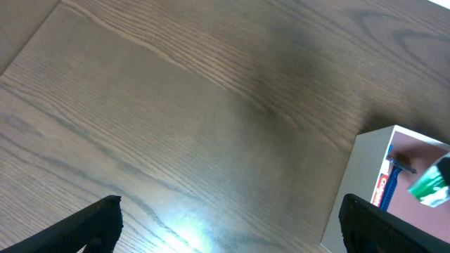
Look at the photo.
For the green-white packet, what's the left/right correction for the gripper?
9.9 in right
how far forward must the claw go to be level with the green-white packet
Approx. 5.8 in
